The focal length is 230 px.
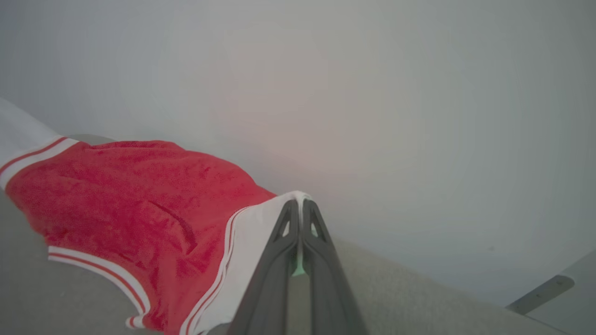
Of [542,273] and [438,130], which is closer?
[438,130]

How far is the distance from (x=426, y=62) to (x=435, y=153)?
4.99 inches

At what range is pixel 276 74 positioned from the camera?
34.9cm

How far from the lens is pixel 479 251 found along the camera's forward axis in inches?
15.23

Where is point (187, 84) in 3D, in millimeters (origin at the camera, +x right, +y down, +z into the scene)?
(-202, -154, 423)

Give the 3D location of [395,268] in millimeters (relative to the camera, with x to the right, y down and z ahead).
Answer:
(134, 136, 308)

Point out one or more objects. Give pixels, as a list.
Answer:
- garment (130,195)

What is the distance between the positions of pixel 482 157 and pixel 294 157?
11.13 inches

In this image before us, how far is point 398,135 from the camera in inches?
13.09

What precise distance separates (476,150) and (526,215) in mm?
136

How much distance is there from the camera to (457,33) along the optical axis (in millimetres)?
246

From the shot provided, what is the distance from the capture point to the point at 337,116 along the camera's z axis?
0.35 metres

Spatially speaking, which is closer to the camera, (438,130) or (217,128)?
(438,130)

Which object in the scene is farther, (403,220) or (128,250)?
(403,220)

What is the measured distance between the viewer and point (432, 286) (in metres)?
0.29

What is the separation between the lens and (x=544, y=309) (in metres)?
0.41

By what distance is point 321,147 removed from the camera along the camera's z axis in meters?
0.39

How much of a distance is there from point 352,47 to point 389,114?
10.3 cm
